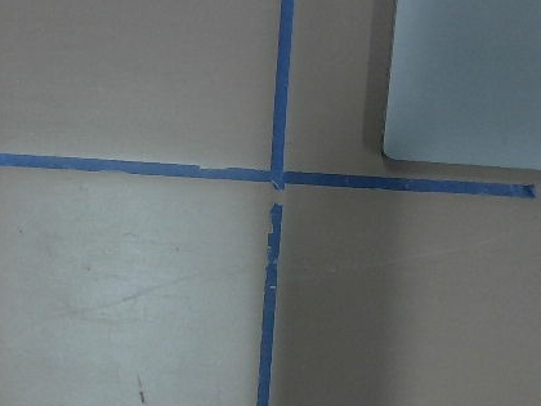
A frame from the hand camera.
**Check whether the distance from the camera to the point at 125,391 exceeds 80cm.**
Nope.

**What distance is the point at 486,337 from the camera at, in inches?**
About 19.9in.

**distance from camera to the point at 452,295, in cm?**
About 50.1cm.

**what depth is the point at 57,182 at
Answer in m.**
About 0.477m.

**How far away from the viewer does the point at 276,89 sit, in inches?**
About 18.8in.

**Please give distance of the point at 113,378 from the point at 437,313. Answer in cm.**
About 27.6cm.

